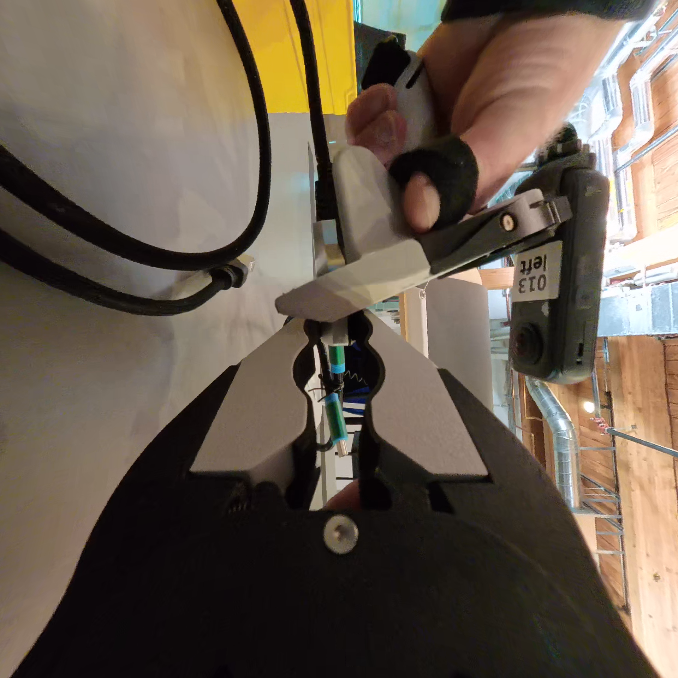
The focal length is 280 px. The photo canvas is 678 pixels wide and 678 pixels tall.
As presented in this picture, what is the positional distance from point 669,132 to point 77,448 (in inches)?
157.13

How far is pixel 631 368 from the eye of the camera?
8.665 ft

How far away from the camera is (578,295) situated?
146 mm

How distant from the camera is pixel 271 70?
26.6 centimetres

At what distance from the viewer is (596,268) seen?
14.7cm

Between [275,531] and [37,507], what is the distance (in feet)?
0.298

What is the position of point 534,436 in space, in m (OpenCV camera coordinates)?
(2.693, 1.350, 3.919)

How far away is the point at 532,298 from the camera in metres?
0.167

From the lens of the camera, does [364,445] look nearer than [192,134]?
Yes

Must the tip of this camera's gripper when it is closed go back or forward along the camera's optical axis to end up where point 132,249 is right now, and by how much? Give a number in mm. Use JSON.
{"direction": "back", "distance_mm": 54}

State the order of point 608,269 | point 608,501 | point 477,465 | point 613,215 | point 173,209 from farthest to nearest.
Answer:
point 608,501, point 613,215, point 608,269, point 173,209, point 477,465

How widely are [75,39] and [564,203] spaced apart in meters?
0.211

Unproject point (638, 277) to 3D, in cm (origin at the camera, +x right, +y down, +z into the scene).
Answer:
(225.4, -46.4, 214.0)

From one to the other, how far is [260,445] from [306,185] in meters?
0.562

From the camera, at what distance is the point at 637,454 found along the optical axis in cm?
261.5

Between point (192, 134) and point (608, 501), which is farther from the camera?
point (608, 501)

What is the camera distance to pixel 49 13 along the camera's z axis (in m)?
0.097

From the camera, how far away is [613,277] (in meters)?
2.309

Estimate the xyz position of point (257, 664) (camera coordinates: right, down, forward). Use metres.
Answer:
(-0.011, 0.042, 0.037)

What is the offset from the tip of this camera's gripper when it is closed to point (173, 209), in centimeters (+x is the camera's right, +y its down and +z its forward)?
(-9.2, -5.6, 0.4)

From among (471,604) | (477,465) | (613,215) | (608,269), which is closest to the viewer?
(471,604)

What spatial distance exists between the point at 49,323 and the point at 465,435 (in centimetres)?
13.1

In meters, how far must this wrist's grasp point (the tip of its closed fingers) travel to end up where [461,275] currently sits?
0.403

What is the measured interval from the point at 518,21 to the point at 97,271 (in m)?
0.192

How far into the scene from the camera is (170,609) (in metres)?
0.041

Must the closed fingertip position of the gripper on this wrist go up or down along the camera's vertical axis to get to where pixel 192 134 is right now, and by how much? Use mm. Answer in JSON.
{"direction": "up", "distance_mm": 113}

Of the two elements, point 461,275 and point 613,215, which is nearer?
point 461,275
